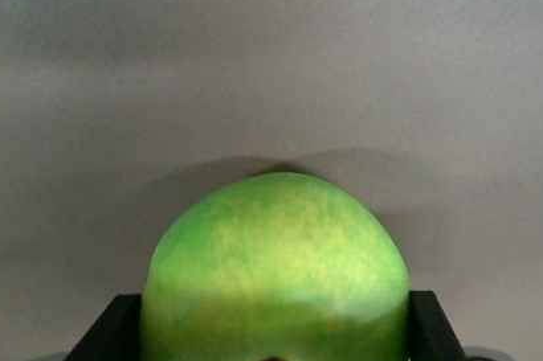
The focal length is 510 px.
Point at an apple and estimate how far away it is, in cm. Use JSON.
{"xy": [274, 298], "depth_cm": 12.5}
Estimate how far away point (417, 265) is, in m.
0.198
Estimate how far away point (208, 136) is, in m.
0.180
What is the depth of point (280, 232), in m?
0.131
